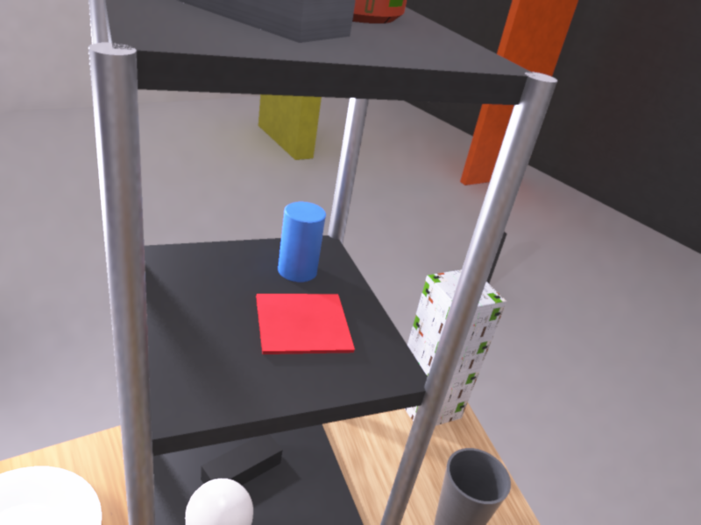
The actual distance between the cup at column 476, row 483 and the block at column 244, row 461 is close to 265 mm.
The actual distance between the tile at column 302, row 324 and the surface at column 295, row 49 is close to 265 mm.
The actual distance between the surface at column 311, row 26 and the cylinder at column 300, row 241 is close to 250 mm.
